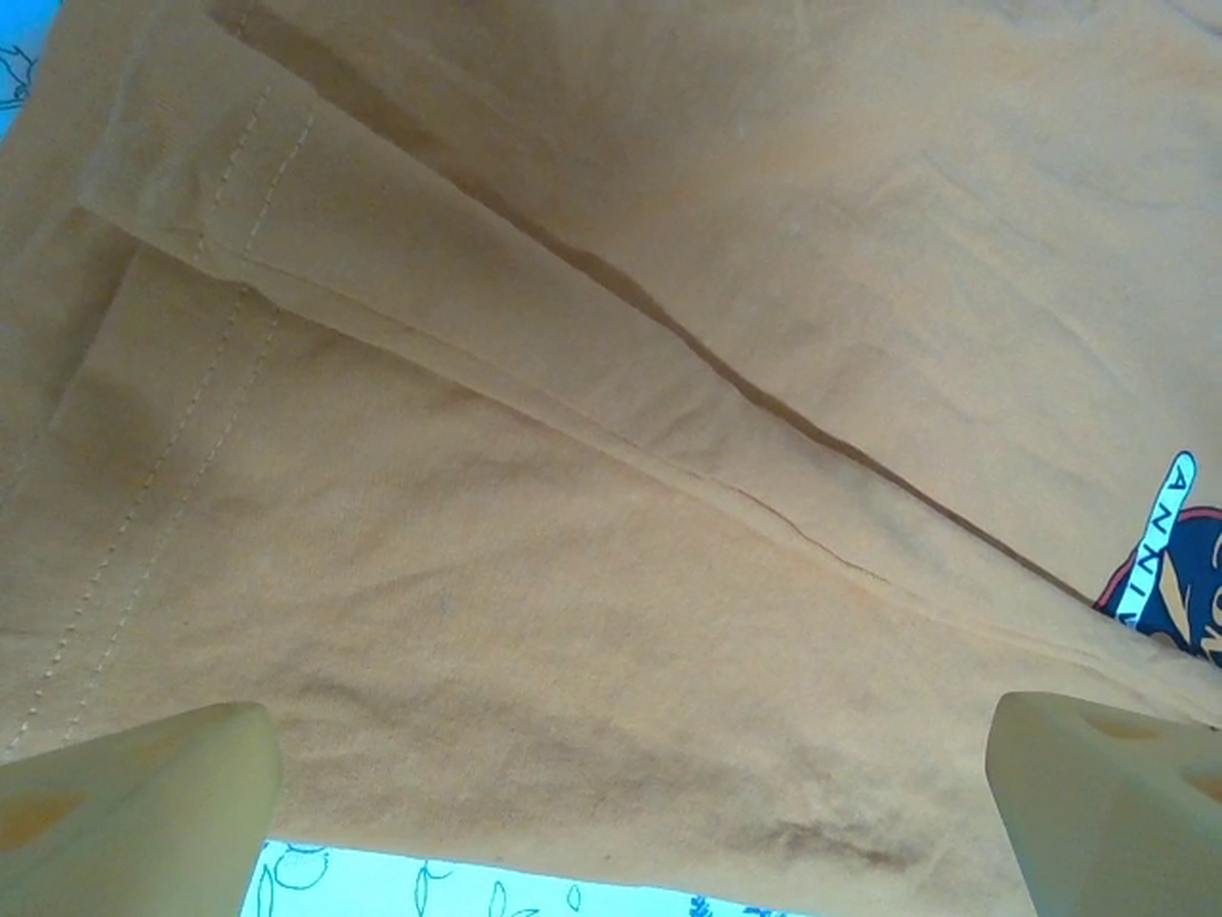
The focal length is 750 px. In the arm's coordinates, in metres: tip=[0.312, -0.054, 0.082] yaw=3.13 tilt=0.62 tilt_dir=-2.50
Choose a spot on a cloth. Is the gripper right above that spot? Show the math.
Cloth: pixel (613, 409)
Spot straight below the gripper: (463, 602)
Offset right in the picture ≈ 0.036 m
Offset up in the picture ≈ 0.039 m
Picture right, in the arm's axes = (cos(yaw), sin(yaw)) = (cos(3.13), sin(3.13)) = (-1.000, 0.012)
Picture up, in the arm's axes = (-sin(yaw), cos(yaw)) = (-0.012, -1.000)
Move = offset right · picture right + offset up · picture up = 0.036 · (-1.000, 0.012) + 0.039 · (-0.012, -1.000) = (-0.036, -0.039) m
New position = tip + move = (0.312, -0.054) + (-0.036, -0.039) = (0.276, -0.093) m
Distance to move = √((-0.036)² + (-0.039)²) = 0.053 m
Lined up (within 0.02 m)? 0.053 ≥ 0.02, so no
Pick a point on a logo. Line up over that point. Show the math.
Logo: pixel (1165, 593)
Spot straight below the gripper: (463, 602)
Offset right in the picture ≈ 0.278 m
Offset up in the picture ≈ -0.039 m
Picture right, in the arm's axes = (cos(yaw), sin(yaw)) = (cos(3.13), sin(3.13)) = (-1.000, 0.012)
Picture up, in the arm's axes = (-sin(yaw), cos(yaw)) = (-0.012, -1.000)
Move = offset right · picture right + offset up · picture up = 0.278 · (-1.000, 0.012) + (-0.039) · (-0.012, -1.000) = (-0.278, 0.042) m
New position = tip + move = (0.312, -0.054) + (-0.278, 0.042) = (0.034, -0.012) m
Distance to move = √((-0.278)² + 0.042²) = 0.281 m
Lined up before moving (within 0.02 m)? 0.281 ≥ 0.02, so no
